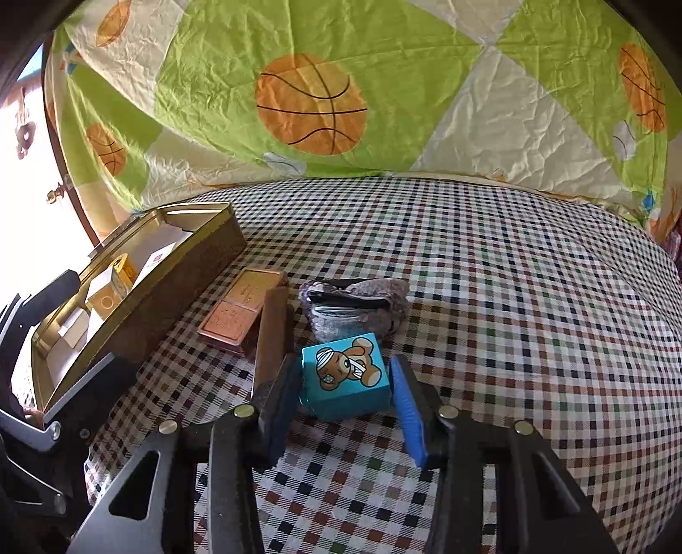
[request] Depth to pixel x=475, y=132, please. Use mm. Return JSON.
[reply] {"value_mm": 270}
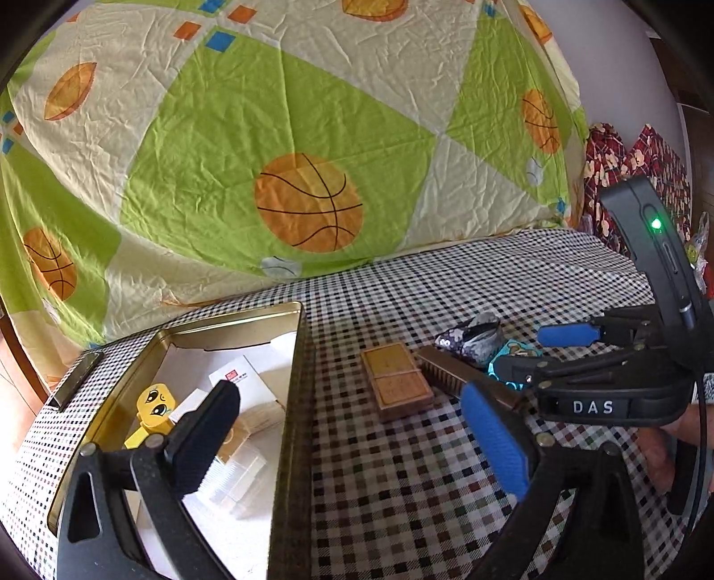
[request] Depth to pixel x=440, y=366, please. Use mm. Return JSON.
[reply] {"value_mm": 197}
